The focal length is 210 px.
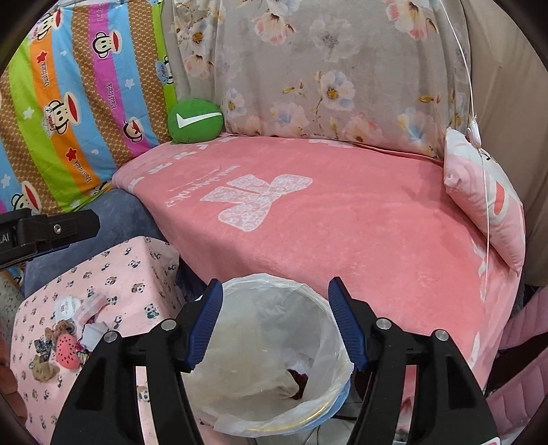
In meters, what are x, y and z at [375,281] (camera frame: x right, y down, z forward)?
(0.161, 0.082, 0.307)

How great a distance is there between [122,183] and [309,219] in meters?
0.93

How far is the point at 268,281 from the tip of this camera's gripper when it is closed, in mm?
225

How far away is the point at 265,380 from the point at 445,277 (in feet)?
1.36

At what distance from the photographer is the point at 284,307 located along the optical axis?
38.0 centimetres

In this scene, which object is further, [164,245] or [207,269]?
[164,245]

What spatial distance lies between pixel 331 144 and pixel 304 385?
0.86 m

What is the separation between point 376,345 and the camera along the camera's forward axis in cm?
6.5

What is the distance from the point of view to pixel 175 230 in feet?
1.86

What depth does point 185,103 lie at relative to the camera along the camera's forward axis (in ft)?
3.47

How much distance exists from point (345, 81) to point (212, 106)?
2.706 ft

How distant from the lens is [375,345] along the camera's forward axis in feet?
0.22

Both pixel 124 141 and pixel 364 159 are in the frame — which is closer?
pixel 364 159

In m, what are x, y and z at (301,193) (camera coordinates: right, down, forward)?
(0.065, -0.093, 0.530)

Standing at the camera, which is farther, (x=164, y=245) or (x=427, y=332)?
(x=164, y=245)

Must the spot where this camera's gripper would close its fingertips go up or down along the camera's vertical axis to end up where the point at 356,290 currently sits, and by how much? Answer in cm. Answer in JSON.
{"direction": "down", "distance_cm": 5.6}

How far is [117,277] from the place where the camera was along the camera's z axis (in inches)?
15.57

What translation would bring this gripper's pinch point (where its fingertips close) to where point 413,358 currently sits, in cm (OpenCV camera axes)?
(5.2, 1.3, -7.2)

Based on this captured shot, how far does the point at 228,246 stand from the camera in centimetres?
42.0

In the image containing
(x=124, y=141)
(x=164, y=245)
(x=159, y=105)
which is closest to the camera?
(x=164, y=245)

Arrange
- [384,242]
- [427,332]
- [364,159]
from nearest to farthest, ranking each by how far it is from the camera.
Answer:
[427,332] < [384,242] < [364,159]

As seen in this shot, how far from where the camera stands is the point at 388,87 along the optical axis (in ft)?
1.83

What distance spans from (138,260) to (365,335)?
1.731ft

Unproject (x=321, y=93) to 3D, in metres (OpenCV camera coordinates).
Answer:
(0.190, -0.564, 0.731)

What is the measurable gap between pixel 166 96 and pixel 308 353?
1433mm

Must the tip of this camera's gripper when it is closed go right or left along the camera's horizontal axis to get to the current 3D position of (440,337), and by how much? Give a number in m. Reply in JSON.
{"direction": "right", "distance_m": 0.065}

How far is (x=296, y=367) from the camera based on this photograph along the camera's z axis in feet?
1.31
